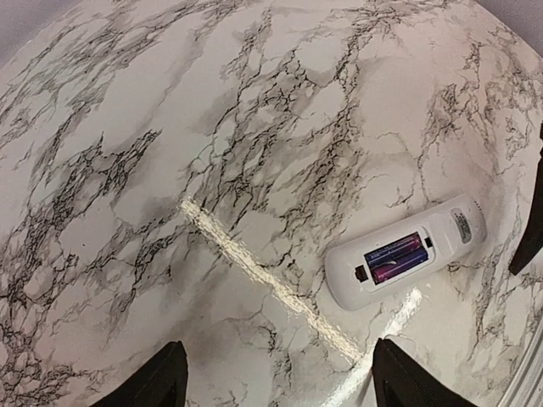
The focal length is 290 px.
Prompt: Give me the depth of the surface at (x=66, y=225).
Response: roughly 19.1 centimetres

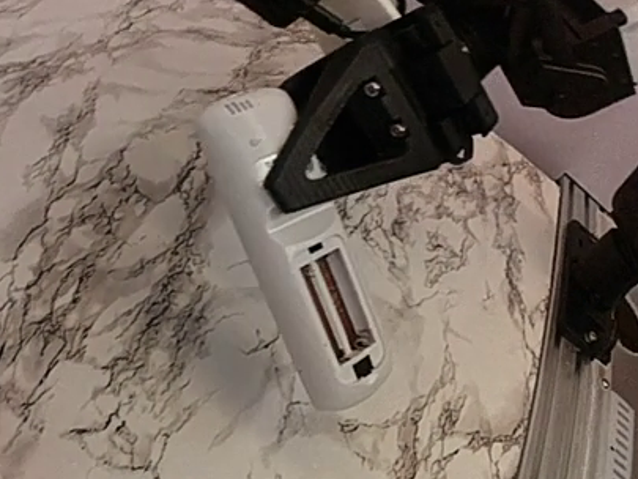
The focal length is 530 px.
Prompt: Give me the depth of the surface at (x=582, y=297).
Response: roughly 48.1 centimetres

